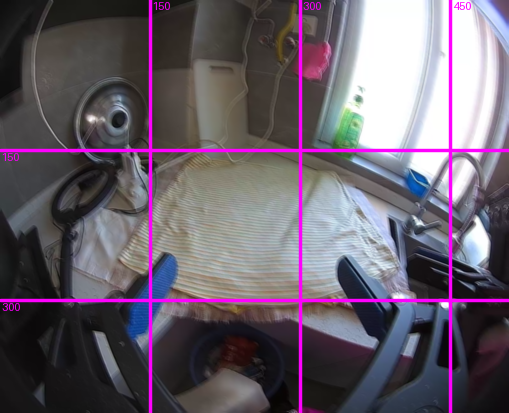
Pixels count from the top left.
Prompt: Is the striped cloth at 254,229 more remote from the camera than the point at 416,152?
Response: Nope.

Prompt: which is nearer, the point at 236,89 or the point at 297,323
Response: The point at 297,323.

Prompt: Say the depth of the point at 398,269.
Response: 34 centimeters.

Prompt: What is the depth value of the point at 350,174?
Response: 66 centimeters.

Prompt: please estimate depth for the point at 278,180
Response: 59 centimeters.

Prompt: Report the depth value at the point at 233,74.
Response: 60 centimeters.

